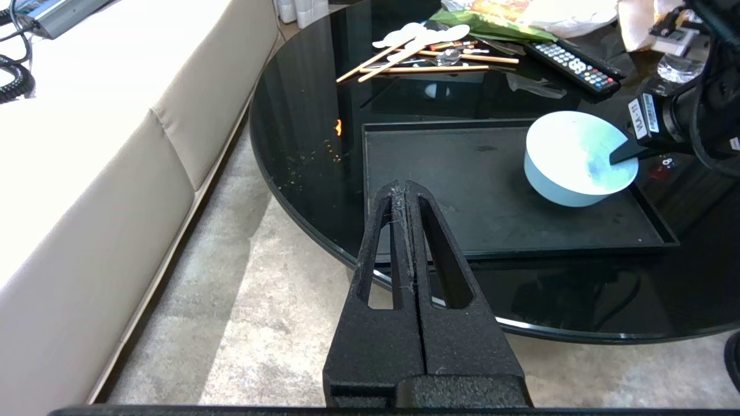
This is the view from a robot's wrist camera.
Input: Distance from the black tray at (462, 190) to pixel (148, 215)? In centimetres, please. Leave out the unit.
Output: 59.6
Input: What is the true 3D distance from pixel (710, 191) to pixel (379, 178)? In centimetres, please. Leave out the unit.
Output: 44.2
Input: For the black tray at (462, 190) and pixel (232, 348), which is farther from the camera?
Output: pixel (232, 348)
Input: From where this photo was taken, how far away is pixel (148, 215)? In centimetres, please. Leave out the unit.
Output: 71.5
